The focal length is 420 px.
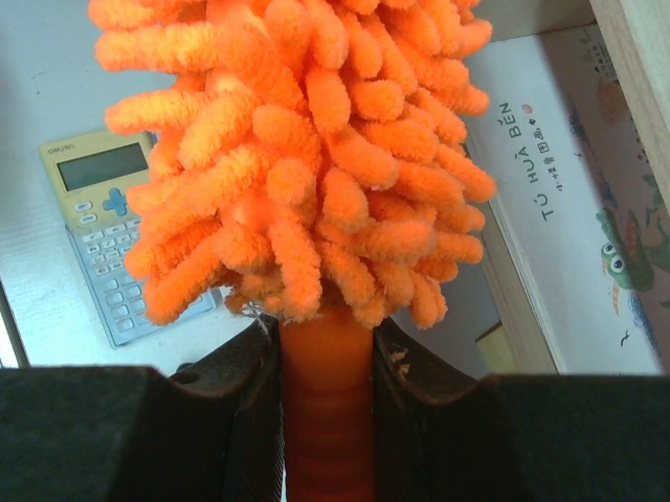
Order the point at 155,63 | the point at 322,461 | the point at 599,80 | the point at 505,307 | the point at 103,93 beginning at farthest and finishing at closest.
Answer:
1. the point at 103,93
2. the point at 599,80
3. the point at 505,307
4. the point at 322,461
5. the point at 155,63

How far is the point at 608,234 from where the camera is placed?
0.286 m

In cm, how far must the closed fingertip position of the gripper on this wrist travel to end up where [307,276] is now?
7.4

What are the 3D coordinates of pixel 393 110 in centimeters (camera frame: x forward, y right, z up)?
(8.1, 1.2, 2.8)

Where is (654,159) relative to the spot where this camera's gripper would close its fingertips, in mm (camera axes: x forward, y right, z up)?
(15, 130, 56)

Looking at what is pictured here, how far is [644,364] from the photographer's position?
0.279 m

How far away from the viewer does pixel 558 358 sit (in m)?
0.267

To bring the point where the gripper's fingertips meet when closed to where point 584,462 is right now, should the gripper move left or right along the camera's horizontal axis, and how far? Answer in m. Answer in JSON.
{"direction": "right", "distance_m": 0.020}

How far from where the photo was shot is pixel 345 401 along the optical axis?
10.1 cm

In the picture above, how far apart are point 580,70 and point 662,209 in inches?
4.71

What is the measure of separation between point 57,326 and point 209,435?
319 mm

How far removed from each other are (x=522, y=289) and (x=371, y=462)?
0.702 ft

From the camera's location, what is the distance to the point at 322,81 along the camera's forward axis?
0.251 feet

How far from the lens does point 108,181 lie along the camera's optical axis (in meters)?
0.315

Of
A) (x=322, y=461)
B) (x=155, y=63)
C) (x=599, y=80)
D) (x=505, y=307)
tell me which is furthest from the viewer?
(x=599, y=80)

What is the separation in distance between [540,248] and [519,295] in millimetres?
34

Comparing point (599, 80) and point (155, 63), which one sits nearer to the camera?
point (155, 63)

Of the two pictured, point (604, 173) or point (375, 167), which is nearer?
point (375, 167)

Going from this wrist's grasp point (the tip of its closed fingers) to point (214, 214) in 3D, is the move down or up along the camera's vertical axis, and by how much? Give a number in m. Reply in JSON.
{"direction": "up", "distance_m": 0.025}

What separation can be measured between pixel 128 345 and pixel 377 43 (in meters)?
0.308

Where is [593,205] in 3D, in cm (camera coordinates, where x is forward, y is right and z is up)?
(28.6, 18.0, 3.5)

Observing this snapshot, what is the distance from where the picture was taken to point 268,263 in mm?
81

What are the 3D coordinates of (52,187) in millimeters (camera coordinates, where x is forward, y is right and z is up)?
(305, -209, 50)

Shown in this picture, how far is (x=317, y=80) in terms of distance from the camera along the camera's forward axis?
7.7cm

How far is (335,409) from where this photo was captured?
101 millimetres

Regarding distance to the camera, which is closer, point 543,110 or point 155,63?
point 155,63

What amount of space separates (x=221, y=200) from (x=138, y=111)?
2.3cm
